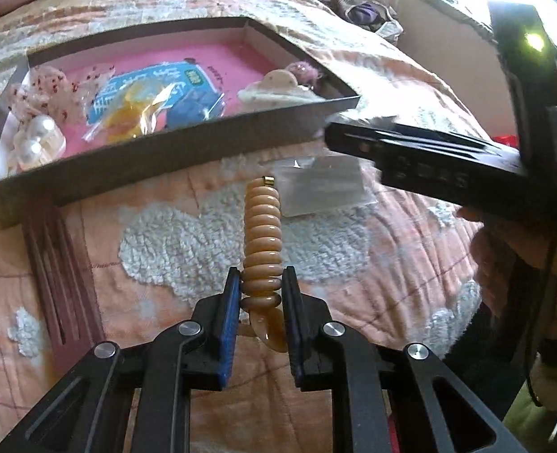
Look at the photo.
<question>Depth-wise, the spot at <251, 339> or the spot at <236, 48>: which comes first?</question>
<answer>the spot at <251, 339></answer>
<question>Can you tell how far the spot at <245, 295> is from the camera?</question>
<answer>0.113 m</answer>
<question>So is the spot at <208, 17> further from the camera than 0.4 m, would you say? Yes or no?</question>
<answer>no</answer>
